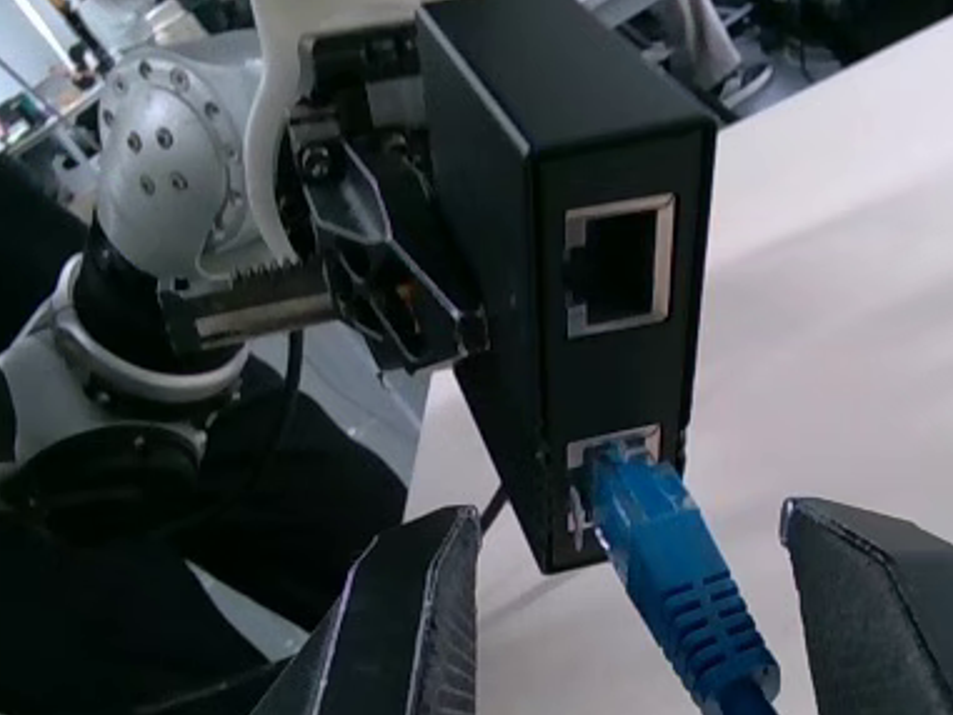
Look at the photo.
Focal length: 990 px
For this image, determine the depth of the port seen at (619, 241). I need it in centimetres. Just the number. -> 10.4
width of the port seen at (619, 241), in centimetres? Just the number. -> 1.2
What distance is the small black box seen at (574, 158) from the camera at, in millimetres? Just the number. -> 97
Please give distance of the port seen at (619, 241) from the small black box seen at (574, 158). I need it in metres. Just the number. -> 0.011
